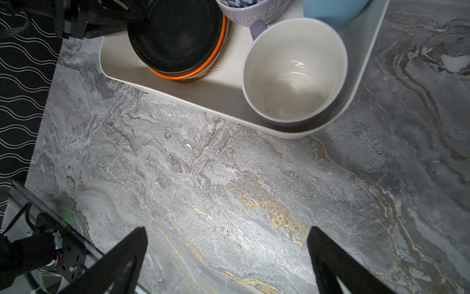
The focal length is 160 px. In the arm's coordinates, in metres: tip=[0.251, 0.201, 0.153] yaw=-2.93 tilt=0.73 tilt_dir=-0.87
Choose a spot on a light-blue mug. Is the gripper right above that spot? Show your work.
Light-blue mug: at (336, 12)
Going straight down, the gripper lands at: (265, 198)
Offset right in the image ≈ 0.093 m
Offset up in the image ≈ 0.191 m
Image right, in the arm's axes = (cos(yaw), sin(yaw)) = (cos(-2.93), sin(-2.93)) = (-0.978, -0.210)
Image up, in the arm's axes = (-sin(yaw), cos(yaw)) = (0.210, -0.978)
Move = offset right · image right + offset up · image up = 0.093 · (-0.978, -0.210) + 0.191 · (0.210, -0.978) = (-0.051, -0.206) m
New position = tip + move = (0.251, 0.201) + (-0.051, -0.206) = (0.200, -0.005) m
Length of the move = √((-0.051)² + (-0.206)²) = 0.212 m
Lined up (within 0.02 m)? 0.212 ≥ 0.02, so no
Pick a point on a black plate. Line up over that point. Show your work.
Black plate: at (173, 41)
Going straight down, the gripper lands at: (265, 198)
Offset right in the image ≈ -0.136 m
Offset up in the image ≈ 0.239 m
Image right, in the arm's axes = (cos(yaw), sin(yaw)) = (cos(-2.93), sin(-2.93)) = (-0.978, -0.210)
Image up, in the arm's axes = (-sin(yaw), cos(yaw)) = (0.210, -0.978)
Move = offset right · image right + offset up · image up = -0.136 · (-0.978, -0.210) + 0.239 · (0.210, -0.978) = (0.183, -0.205) m
New position = tip + move = (0.251, 0.201) + (0.183, -0.205) = (0.434, -0.004) m
Length of the move = √(0.183² + (-0.205)²) = 0.275 m
Lined up before the move (within 0.02 m)? 0.275 ≥ 0.02, so no
